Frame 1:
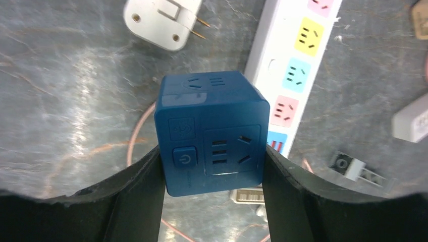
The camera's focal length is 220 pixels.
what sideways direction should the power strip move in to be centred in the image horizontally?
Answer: Left.
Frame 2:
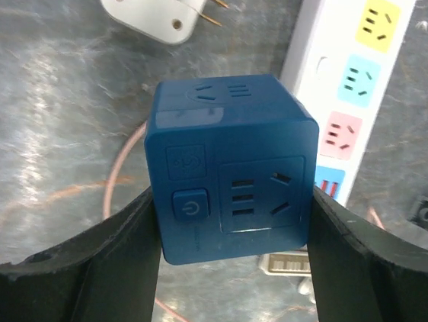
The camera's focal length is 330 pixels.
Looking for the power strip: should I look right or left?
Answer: Right.
